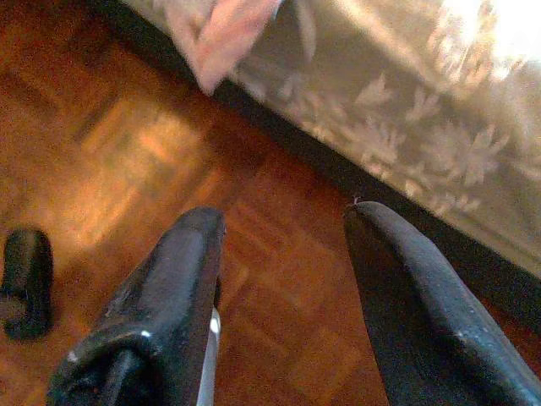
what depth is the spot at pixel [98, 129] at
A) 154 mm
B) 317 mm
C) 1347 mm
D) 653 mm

D) 653 mm

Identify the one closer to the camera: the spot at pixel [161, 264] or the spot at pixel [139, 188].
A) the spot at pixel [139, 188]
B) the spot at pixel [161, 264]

B) the spot at pixel [161, 264]

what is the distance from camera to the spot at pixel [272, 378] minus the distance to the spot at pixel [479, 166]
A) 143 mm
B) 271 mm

B) 271 mm

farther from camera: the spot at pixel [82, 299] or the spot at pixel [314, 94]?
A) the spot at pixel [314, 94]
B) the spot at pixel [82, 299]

B) the spot at pixel [82, 299]

